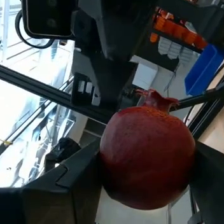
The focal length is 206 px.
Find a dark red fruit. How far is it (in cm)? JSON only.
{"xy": [148, 158], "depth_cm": 7.7}
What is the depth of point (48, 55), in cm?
444.2
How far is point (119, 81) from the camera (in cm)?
15.6
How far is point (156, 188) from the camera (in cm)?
7.8
